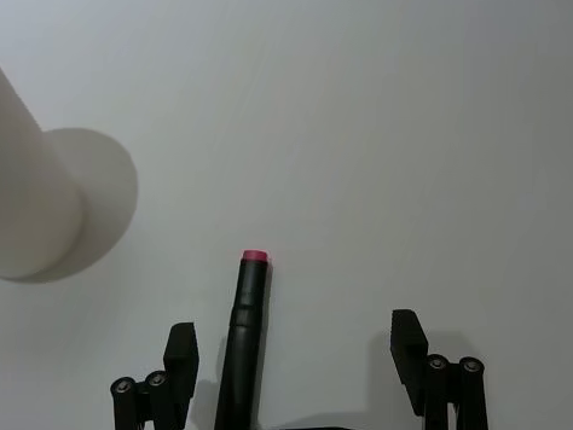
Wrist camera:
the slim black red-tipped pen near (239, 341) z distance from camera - 22.9 centimetres
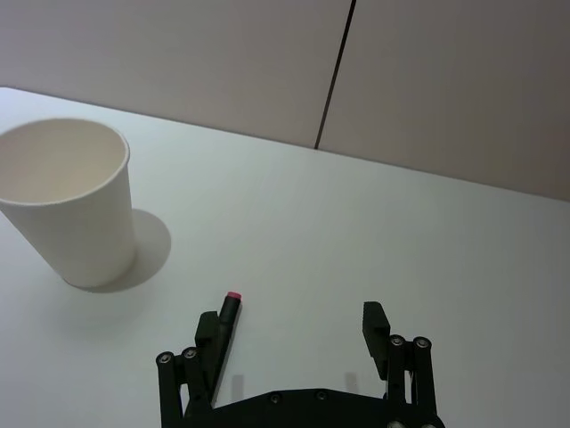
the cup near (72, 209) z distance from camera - 22.3 centimetres
